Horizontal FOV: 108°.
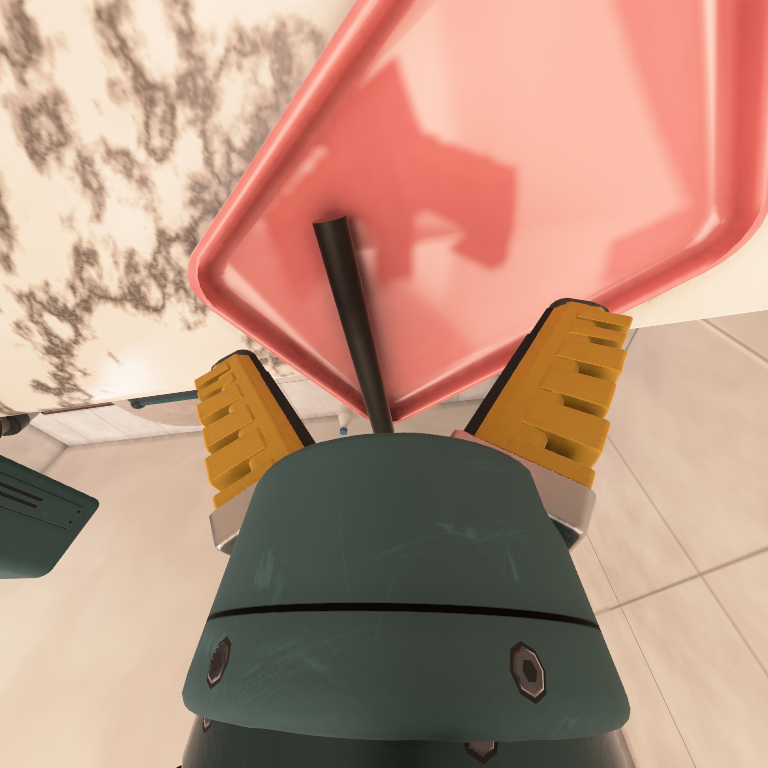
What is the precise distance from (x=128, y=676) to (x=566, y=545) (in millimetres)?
1580

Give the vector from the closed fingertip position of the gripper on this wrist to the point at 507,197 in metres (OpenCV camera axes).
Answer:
(0.049, -0.069, 0.002)

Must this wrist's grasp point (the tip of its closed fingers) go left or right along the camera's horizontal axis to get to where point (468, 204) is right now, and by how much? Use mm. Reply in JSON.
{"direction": "right", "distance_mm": 33}

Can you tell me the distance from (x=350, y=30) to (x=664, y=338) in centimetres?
54.4

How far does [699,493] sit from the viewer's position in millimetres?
388

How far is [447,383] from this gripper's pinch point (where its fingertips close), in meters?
0.086

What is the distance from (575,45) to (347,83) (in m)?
0.076

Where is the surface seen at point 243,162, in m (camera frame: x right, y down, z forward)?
(-0.059, -0.094, 0.116)

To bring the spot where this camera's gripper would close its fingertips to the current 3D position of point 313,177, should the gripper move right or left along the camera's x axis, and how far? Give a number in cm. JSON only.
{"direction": "left", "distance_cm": 3.4}

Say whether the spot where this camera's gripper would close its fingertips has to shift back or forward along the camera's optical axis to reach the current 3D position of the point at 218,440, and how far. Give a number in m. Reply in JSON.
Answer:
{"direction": "back", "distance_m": 0.040}

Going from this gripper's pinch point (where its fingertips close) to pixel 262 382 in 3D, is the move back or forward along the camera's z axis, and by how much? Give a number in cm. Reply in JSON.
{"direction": "back", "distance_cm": 2.0}

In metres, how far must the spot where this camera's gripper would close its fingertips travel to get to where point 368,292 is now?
0.053

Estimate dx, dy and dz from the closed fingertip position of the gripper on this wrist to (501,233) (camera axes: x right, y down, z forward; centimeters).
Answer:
(5.1, -5.9, 1.2)

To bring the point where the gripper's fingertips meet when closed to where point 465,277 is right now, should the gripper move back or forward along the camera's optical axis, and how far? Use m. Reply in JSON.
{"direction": "forward", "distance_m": 0.027}

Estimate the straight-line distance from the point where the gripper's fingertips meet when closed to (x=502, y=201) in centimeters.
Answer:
8.3

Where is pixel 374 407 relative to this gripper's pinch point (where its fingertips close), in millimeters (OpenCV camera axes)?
(-11, 27, 62)

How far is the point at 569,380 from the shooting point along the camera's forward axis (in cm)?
6.9

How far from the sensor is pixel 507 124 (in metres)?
0.104

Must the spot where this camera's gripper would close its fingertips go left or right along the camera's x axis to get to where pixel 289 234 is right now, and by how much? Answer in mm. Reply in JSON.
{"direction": "left", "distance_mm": 50}

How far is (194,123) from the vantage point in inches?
4.25
